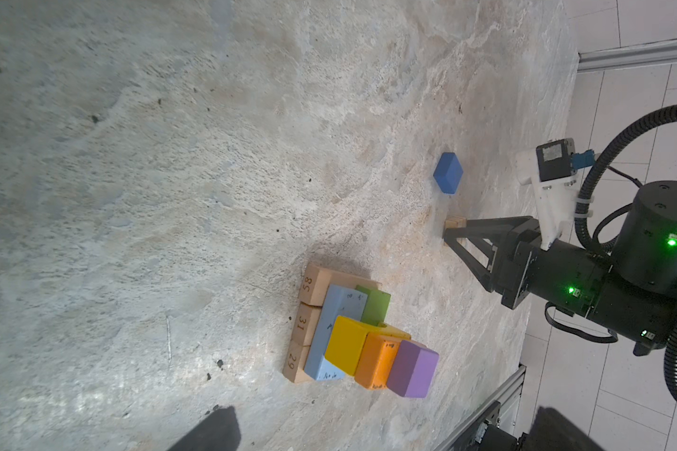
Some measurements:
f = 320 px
* **forward gripper travel left to the purple cube at pixel x=412, y=370:** 8 cm
* **forward gripper travel left to the dark-blue cube at pixel x=447, y=173:** 26 cm
* **the plain tan block at pixel x=295, y=359 sideways distance from gripper:** Left 6 cm
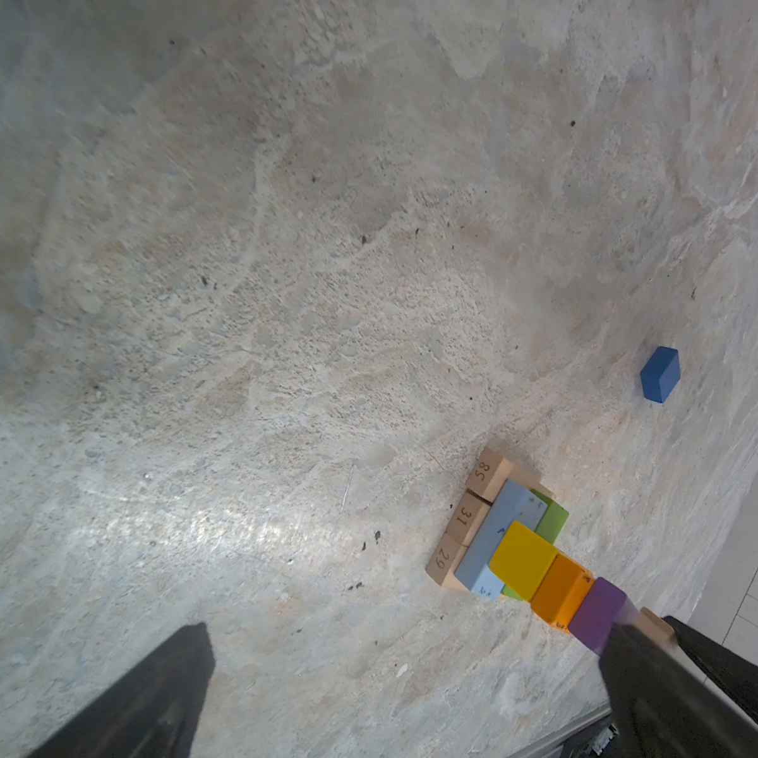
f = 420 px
* **forward gripper travel left to the purple cube at pixel x=604, y=601:** 8 cm
* **forward gripper travel left to the plain tan block at pixel x=469, y=514:** 13 cm
* **the plain tan block at pixel x=469, y=514 sideways distance from gripper:** Right 4 cm
